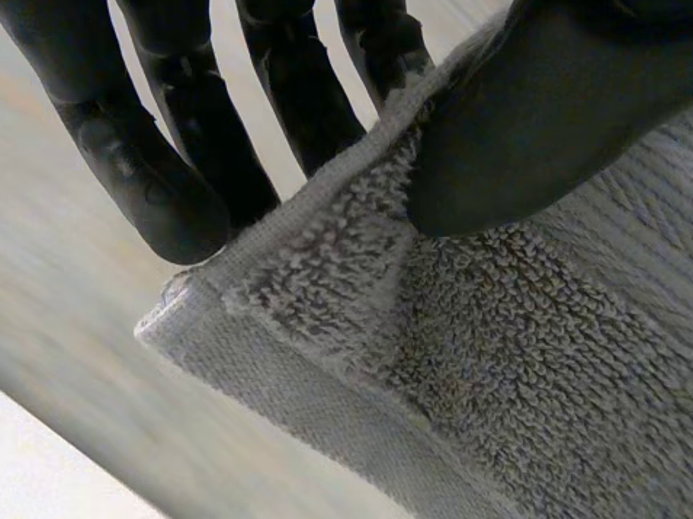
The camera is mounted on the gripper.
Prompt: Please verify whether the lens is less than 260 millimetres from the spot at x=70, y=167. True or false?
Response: False

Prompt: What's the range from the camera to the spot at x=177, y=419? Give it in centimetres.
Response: Somewhere near 55.9 centimetres.

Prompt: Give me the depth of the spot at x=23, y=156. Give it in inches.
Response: It's about 20.4 inches away.

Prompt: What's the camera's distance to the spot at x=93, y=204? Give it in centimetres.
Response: It's roughly 52.9 centimetres from the lens.

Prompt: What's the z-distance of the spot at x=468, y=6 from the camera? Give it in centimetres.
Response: Somewhere near 54.1 centimetres.

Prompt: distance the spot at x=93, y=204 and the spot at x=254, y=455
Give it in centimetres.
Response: Around 29.1 centimetres.

